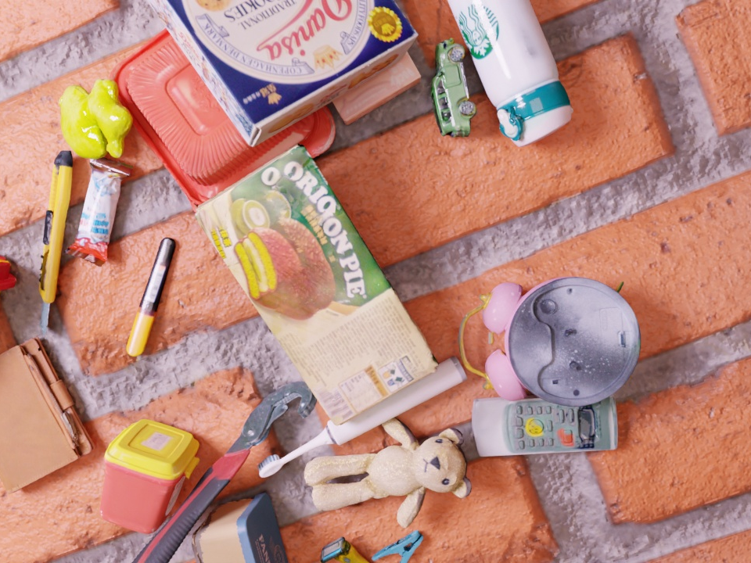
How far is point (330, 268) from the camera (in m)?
0.626
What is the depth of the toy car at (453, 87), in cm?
66.8
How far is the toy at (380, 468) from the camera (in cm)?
68.4
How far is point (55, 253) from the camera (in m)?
0.708
